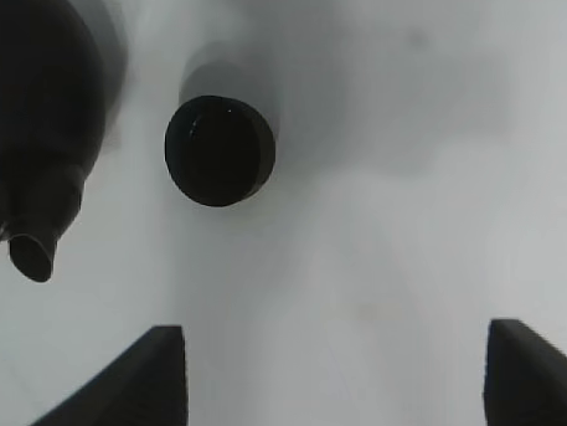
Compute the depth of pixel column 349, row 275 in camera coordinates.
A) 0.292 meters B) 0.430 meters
A

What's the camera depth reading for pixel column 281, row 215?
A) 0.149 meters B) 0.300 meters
B

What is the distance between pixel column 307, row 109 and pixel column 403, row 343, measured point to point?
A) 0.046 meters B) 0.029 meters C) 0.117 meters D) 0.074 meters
C

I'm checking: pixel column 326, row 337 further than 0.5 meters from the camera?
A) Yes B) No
B

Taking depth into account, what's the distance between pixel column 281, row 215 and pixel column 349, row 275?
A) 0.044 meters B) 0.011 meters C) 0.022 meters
A

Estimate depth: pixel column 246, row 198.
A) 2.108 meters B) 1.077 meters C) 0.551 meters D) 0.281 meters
D

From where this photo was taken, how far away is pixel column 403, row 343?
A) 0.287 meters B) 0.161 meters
A

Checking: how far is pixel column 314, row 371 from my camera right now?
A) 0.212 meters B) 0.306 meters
B

